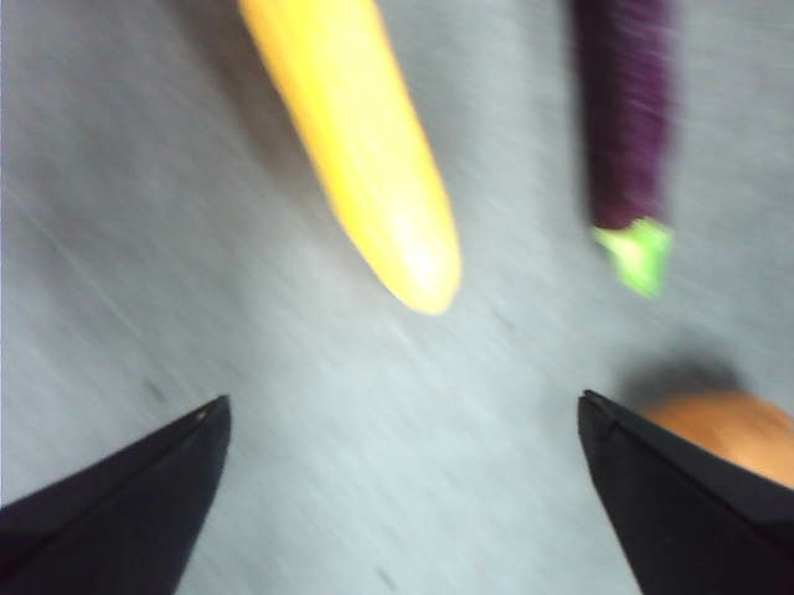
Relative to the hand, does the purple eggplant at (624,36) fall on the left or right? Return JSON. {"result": "right"}
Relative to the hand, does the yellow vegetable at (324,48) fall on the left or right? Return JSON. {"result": "left"}
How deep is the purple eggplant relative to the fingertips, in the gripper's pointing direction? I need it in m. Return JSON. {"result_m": 0.142}
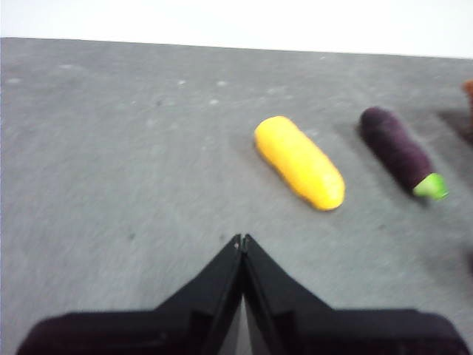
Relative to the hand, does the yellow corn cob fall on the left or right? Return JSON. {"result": "right"}
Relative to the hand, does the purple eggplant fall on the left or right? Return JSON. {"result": "right"}
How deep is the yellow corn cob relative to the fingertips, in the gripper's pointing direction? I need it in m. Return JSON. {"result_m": 0.210}
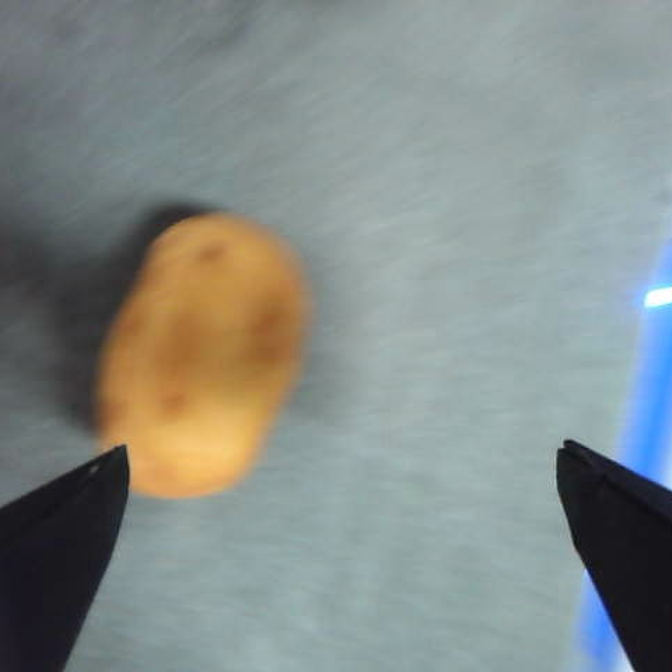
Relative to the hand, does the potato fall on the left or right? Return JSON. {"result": "left"}
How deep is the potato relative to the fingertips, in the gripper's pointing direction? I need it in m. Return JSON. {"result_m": 0.058}
